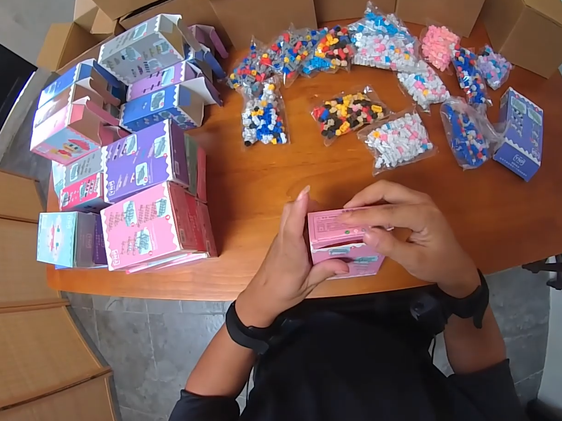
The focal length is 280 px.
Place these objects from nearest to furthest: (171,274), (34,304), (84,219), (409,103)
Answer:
(84,219) < (409,103) < (171,274) < (34,304)

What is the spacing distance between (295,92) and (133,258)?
1.092ft

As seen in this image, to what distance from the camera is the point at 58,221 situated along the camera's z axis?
327 mm

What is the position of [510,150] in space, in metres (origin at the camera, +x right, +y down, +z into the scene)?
(0.348, -0.089, 0.315)

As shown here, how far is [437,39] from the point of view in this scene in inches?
14.39

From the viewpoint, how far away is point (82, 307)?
1321mm

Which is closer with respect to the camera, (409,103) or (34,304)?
(409,103)

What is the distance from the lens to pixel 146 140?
0.314 meters

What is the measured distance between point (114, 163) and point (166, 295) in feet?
0.728

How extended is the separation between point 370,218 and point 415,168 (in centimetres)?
17.5

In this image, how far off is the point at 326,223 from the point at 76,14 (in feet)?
2.166

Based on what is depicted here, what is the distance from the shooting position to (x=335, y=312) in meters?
0.530

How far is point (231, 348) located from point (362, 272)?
7.59 inches

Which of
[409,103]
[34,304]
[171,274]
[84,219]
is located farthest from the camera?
[34,304]

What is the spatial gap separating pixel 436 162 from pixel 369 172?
0.102m

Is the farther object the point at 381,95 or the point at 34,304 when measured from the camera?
the point at 34,304

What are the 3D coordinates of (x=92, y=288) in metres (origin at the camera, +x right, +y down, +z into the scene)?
(-0.356, 0.151, 0.438)

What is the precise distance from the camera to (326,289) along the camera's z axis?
0.377 m

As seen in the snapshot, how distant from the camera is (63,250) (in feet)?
1.043

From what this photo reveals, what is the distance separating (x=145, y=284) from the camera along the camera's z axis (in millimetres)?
419

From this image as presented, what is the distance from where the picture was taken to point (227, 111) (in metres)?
0.438

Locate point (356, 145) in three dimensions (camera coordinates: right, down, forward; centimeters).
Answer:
(10.8, -9.1, 38.5)

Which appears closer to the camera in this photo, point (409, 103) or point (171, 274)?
point (409, 103)
